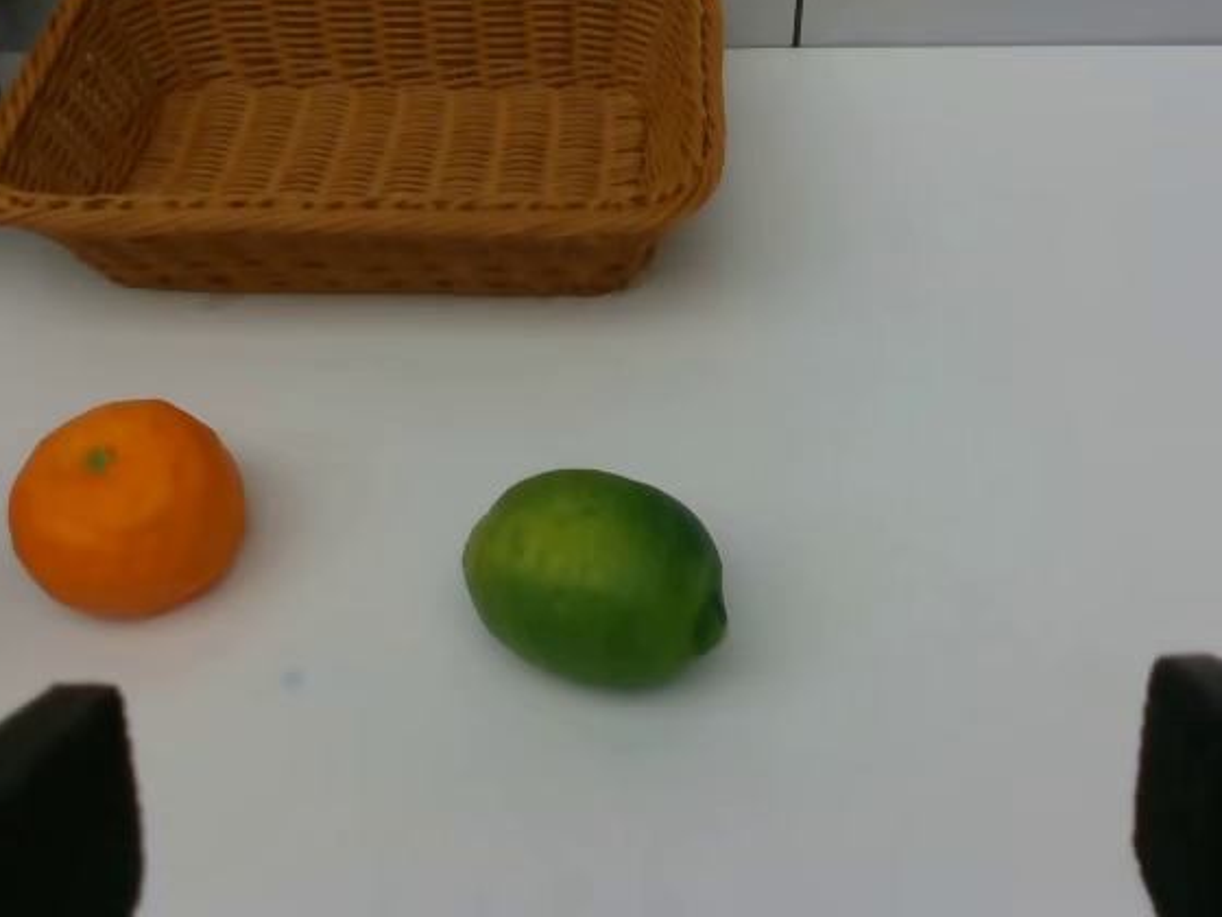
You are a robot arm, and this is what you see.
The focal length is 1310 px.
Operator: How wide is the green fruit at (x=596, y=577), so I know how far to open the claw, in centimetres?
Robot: 8.4 cm
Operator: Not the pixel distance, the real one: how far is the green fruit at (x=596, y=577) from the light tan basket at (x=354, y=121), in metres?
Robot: 0.331 m
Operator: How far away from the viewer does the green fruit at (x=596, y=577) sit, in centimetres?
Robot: 38.5 cm
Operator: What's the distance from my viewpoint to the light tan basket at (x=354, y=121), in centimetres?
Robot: 63.3 cm
